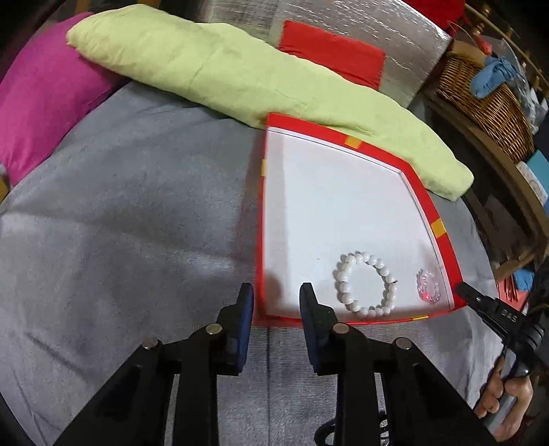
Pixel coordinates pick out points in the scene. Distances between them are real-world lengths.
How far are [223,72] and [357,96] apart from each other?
224 mm

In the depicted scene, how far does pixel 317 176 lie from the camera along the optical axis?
0.782ft

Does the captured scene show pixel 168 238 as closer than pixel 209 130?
Yes

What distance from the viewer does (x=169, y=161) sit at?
192 mm

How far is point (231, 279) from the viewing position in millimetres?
150

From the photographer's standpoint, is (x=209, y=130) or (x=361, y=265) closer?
(x=361, y=265)

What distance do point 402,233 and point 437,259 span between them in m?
0.084

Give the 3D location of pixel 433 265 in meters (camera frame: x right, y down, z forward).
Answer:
(0.215, 0.041, 0.223)

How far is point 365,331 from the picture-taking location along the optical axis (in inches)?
5.99

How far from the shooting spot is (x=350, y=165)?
0.279m

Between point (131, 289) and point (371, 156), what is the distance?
1.196 feet

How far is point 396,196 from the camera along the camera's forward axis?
0.910ft

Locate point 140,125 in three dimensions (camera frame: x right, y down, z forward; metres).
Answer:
(-0.176, -0.144, 0.207)

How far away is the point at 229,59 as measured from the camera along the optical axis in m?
0.200

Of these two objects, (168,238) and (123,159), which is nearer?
(168,238)

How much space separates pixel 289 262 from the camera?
6.50 inches

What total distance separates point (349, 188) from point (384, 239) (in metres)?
0.078
